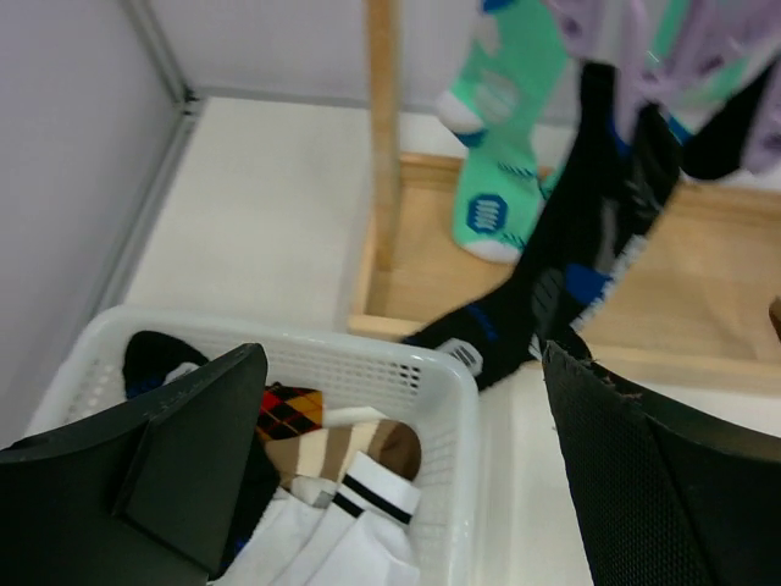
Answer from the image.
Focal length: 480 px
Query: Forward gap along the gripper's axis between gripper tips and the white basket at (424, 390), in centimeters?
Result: Around 13.2 centimeters to go.
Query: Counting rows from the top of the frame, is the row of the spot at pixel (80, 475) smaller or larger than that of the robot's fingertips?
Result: The row number is larger for the spot at pixel (80, 475).
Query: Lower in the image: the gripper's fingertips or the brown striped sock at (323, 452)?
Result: The brown striped sock at (323, 452) is lower in the image.
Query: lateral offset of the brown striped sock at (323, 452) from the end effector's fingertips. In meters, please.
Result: 0.068 meters to the left to line up with the brown striped sock at (323, 452).
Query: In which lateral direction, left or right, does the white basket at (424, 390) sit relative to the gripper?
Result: Right, I think.
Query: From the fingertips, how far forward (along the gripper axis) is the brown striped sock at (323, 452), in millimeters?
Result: That'd be 87 millimeters.
